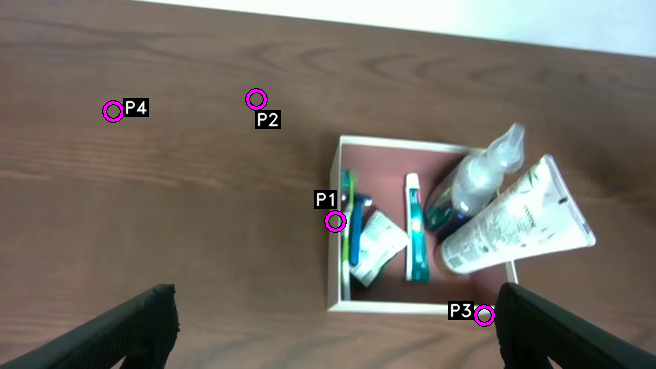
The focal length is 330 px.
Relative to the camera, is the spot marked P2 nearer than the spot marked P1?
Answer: No.
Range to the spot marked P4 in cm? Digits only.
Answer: 47.8
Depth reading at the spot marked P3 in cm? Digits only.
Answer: 41.6
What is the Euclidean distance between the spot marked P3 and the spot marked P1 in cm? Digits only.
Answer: 22.7
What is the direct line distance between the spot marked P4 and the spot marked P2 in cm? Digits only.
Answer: 20.6
